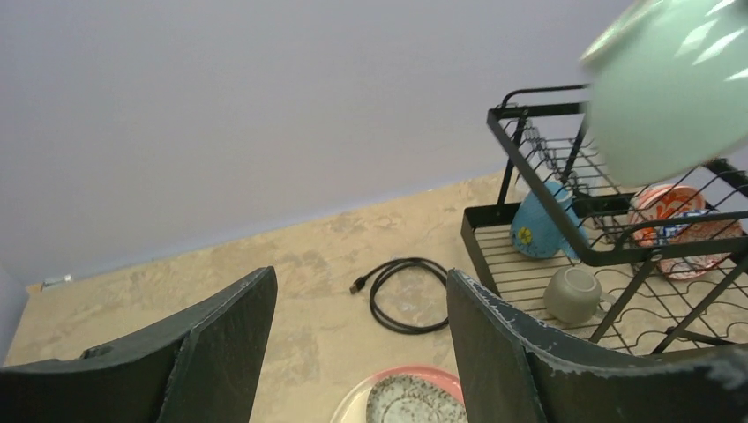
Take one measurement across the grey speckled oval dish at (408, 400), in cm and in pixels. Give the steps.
True size: about 10.1 cm
Edges: (368, 398), (454, 398)
Size in the image = 454 - 368 = 86 px
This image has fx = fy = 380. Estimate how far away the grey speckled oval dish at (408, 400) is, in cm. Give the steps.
Depth = focal length * true size / size in the image = 380 * 10.1 / 86 = 44.6 cm
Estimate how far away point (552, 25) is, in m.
0.659
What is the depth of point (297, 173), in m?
0.657
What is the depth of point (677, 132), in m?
0.166
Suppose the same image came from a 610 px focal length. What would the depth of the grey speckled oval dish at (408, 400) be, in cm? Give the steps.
Depth = focal length * true size / size in the image = 610 * 10.1 / 86 = 71.6 cm
